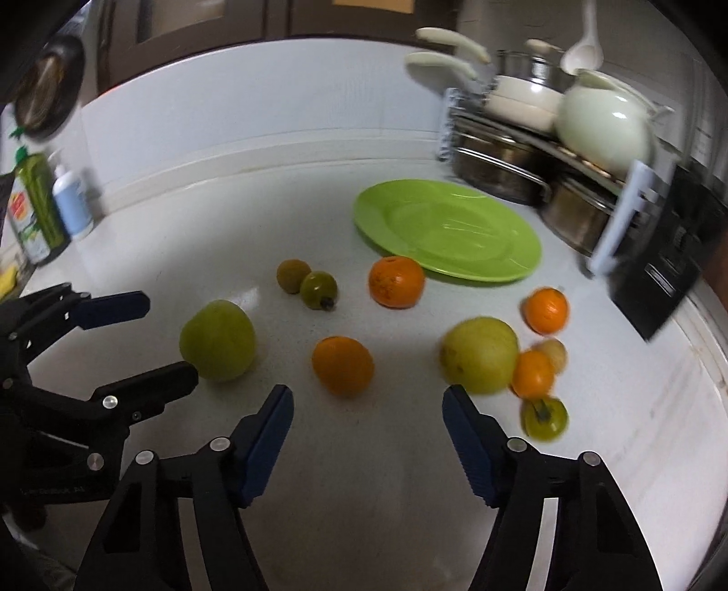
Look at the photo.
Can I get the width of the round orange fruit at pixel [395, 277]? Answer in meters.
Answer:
Around 0.041 meters.
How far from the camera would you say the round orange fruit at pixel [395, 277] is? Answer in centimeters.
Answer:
Around 19.6 centimeters.
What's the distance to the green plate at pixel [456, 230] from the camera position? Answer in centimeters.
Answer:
Around 30.4 centimeters.
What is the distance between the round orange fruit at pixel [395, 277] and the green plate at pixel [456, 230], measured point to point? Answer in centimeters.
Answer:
Around 15.3 centimeters.
